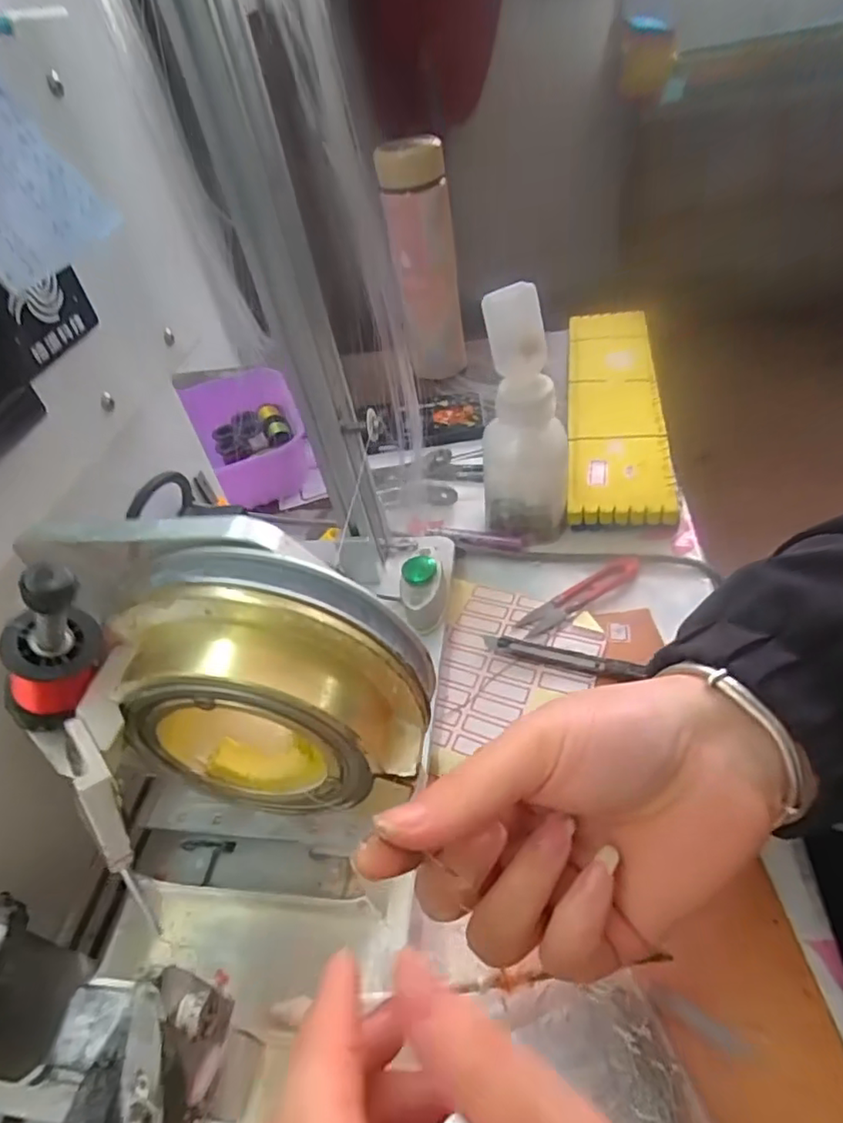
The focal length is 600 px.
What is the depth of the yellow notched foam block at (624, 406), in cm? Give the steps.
Endpoints: (624, 312), (623, 527)
True size ≈ 20.3 cm
Size in pixels = √((624 - 623)² + (527 - 312)²) = 215 px
Distance = focal length · true size / size in pixels = 600 · 20.3 / 215 = 56.7 cm
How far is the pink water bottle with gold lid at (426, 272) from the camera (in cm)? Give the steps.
Endpoints: (406, 138), (437, 379)
True size ≈ 25.5 cm
Size in pixels = √((437 - 406)² + (379 - 138)²) = 243 px
Distance = focal length · true size / size in pixels = 600 · 25.5 / 243 = 63.0 cm
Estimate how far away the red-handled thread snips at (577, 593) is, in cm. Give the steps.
Endpoints: (525, 631), (638, 560)
True size ≈ 9.4 cm
Size in pixels = √((638 - 525)² + (631 - 560)²) = 133 px
Distance = focal length · true size / size in pixels = 600 · 9.4 / 133 = 42.4 cm
